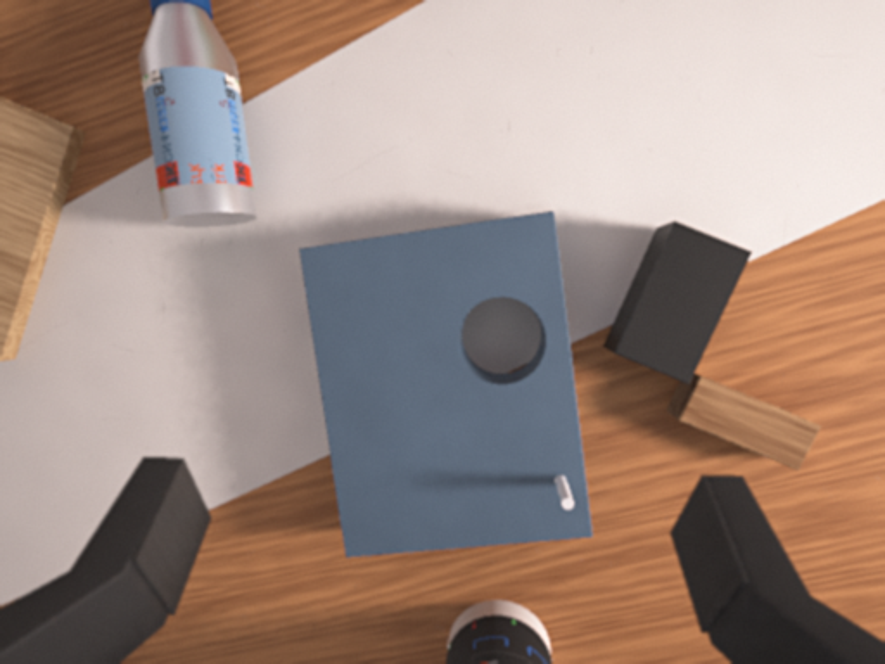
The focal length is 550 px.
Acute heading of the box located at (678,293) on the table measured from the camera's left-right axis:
68 deg
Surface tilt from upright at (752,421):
90 deg
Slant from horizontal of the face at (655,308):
0 deg
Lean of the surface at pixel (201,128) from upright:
59 deg
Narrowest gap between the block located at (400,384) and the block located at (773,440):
53 millimetres
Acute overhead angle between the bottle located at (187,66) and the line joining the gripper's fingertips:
82 deg
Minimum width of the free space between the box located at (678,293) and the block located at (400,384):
22 millimetres
